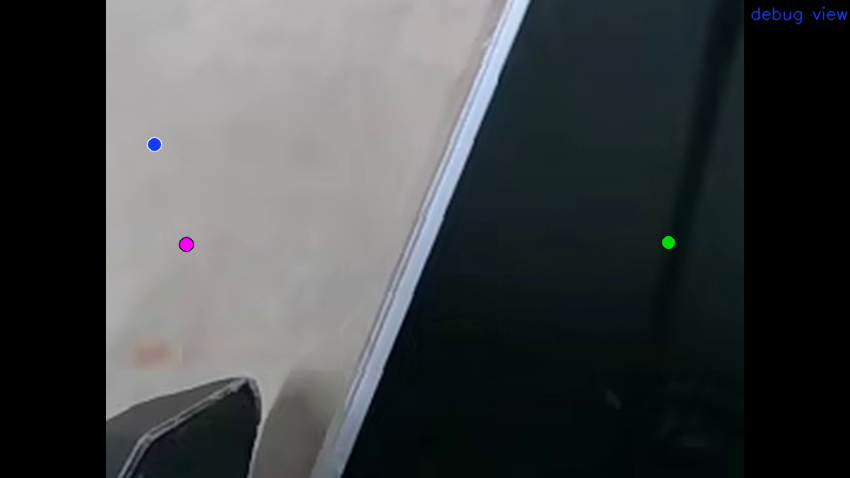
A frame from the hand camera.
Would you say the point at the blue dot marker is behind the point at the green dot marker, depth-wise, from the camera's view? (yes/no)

yes

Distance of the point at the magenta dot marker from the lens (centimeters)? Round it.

Around 12cm.

